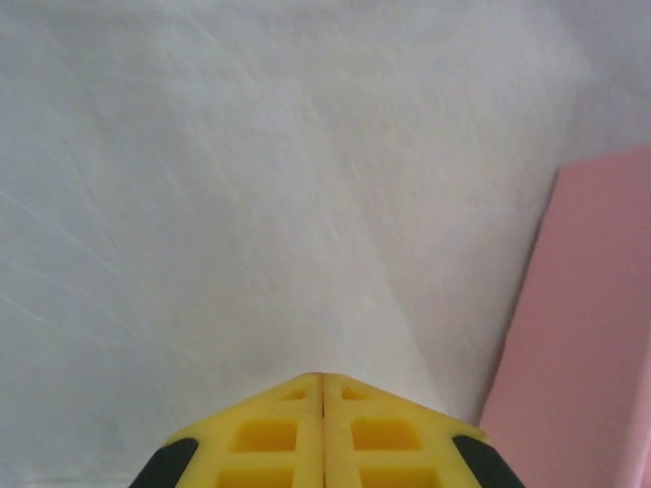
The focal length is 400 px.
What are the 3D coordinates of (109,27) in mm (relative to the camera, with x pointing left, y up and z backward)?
(49, 51, -92)

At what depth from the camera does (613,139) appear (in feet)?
0.474

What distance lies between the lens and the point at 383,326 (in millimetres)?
116

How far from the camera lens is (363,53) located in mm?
112

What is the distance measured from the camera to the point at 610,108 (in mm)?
143

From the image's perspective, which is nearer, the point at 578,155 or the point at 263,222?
the point at 263,222

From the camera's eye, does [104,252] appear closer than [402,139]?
Yes

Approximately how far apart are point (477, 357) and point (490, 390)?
0.48 inches

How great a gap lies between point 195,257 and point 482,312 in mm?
90

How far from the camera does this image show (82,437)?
0.092m

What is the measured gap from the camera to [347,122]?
0.111m

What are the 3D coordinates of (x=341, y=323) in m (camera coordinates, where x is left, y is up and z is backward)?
(-0.006, -0.022, -0.112)

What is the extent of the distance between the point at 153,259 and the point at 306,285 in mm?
39

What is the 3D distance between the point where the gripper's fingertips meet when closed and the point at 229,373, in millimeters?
26

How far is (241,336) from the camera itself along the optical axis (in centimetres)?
10.3

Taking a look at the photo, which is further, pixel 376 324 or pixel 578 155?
pixel 578 155

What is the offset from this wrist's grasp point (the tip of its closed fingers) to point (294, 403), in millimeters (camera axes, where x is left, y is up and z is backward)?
(6, 5, 18)

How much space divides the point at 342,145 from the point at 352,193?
13mm

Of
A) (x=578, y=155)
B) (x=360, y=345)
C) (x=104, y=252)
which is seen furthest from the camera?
(x=578, y=155)

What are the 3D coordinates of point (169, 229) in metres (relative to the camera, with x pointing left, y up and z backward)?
(0.037, 0.004, -0.097)

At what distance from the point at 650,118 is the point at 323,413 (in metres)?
0.167

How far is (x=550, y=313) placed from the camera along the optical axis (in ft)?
0.382

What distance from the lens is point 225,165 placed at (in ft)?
0.331

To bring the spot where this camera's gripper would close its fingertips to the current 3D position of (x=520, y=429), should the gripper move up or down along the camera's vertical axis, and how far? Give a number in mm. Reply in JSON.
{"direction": "down", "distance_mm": 18}

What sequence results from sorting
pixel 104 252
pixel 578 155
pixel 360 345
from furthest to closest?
pixel 578 155
pixel 360 345
pixel 104 252

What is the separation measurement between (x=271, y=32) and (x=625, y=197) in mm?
106

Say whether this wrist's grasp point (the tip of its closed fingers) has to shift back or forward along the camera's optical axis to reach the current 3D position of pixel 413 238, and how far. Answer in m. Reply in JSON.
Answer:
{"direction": "forward", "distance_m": 0.026}
